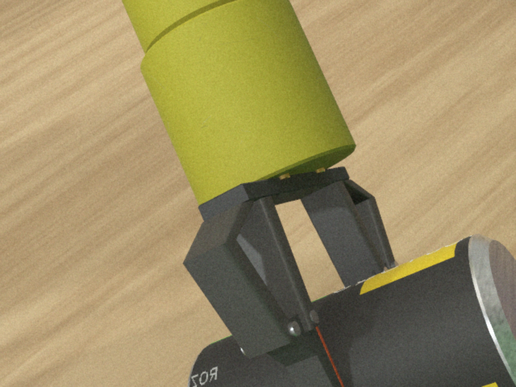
Between the surface at (353, 244) and the surface at (344, 295), what's closest to the camera?
[A] the surface at (344, 295)
[B] the surface at (353, 244)
A
Please give distance of the surface at (52, 243) from the surface at (344, 295).
[A] 21 centimeters
[B] 4 centimeters
[C] 10 centimeters
A
Distance from camera to the surface at (52, 243): does it exceed 100 centimeters?
[A] Yes
[B] No
B
Give me the range from the camera to the surface at (214, 41).
[A] 8 centimeters
[B] 27 centimeters
[C] 49 centimeters
[D] 14 centimeters
B
Where along the depth axis is the surface at (157, 56), counting from the camera?
[A] 28 centimeters
[B] 109 centimeters
[C] 55 centimeters
A
How far into the scene is the surface at (381, 384), counting from the camera?
[A] 25 centimeters
[B] 5 centimeters
[C] 2 centimeters
[D] 11 centimeters
A
Depth estimate for the surface at (419, 246), please.
[A] 7 centimeters
[B] 13 centimeters
[C] 43 centimeters
[D] 24 centimeters
C
